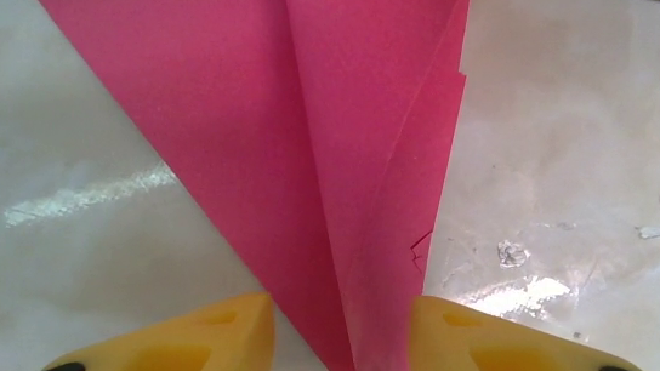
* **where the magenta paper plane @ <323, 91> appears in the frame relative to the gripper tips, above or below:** above
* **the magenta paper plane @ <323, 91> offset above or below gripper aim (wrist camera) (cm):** up: 3.7
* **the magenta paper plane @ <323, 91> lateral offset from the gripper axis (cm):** left: 0.4
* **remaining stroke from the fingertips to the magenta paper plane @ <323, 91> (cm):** 2.9
